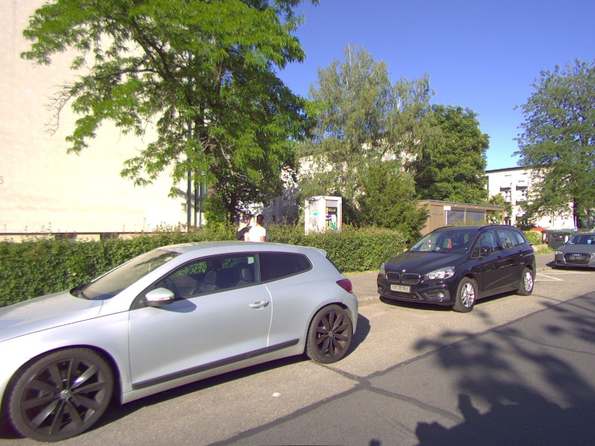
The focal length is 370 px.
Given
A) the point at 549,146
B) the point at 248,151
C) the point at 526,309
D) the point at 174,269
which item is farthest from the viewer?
the point at 549,146

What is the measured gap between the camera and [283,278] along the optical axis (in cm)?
396

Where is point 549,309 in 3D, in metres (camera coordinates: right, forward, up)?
(4.77, 6.82, -1.58)

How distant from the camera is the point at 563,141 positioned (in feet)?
120

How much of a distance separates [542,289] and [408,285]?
4573 millimetres

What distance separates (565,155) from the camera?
33.8 metres

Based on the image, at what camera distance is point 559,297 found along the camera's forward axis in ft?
25.8

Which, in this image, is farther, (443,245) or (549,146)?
(549,146)

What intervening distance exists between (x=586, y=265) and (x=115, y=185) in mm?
20474

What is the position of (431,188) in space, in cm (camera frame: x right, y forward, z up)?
(1309, 3535, 320)

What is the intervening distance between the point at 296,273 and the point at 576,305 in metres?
6.37

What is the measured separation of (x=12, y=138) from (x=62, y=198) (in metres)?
2.73

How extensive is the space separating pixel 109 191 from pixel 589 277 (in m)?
18.5

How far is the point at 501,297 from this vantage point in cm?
813

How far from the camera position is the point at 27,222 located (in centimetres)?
1478

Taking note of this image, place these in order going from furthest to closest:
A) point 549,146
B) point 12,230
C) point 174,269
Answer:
point 549,146, point 12,230, point 174,269

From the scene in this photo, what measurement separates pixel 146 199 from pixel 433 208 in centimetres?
1745

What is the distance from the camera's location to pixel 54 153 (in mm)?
15344

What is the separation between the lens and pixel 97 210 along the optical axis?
1630 cm

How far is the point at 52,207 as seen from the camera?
15298 millimetres

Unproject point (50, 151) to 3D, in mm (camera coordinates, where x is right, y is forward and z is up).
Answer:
(-10095, 15243, 2805)

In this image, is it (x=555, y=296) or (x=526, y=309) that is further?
(x=555, y=296)

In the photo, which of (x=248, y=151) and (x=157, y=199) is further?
(x=157, y=199)
